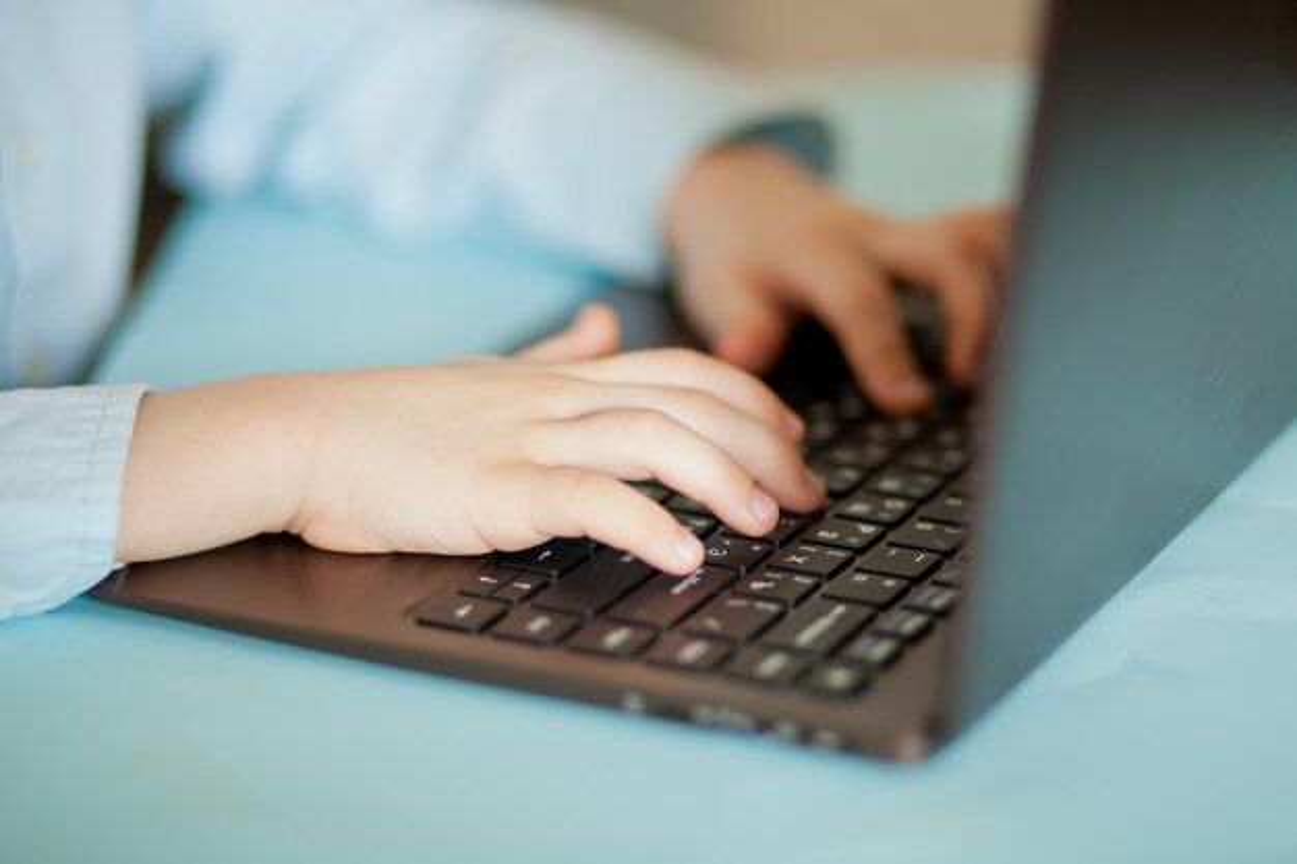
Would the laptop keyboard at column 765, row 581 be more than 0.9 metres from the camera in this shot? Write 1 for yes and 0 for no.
0

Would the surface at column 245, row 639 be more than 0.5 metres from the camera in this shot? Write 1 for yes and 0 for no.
1

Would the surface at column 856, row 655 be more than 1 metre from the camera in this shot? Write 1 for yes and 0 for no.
0

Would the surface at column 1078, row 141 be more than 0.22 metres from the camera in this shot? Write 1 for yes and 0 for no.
1

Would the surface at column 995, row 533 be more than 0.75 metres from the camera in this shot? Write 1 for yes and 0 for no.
0

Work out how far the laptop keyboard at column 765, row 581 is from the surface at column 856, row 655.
0.047 metres

